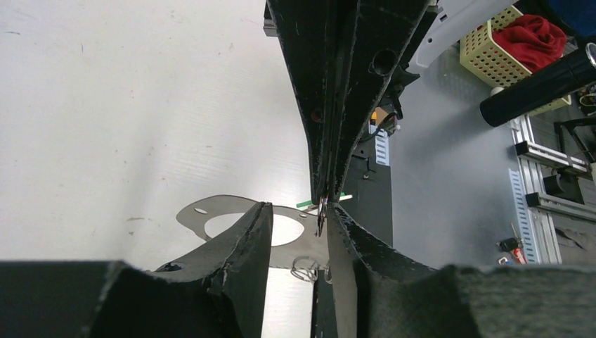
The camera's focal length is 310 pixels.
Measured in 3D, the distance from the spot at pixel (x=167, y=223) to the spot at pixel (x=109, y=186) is 7.8 centimetres.
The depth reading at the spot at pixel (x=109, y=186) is 34.9 centimetres.
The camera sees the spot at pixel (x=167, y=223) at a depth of 36.2 centimetres.
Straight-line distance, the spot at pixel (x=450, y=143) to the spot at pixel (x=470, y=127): 8.9 centimetres.
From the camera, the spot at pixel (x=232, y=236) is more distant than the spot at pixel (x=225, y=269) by 2.9 centimetres.
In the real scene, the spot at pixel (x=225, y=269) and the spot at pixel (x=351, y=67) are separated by 8.0 centimetres, point to point.
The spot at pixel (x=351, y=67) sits 11.0 centimetres from the camera.
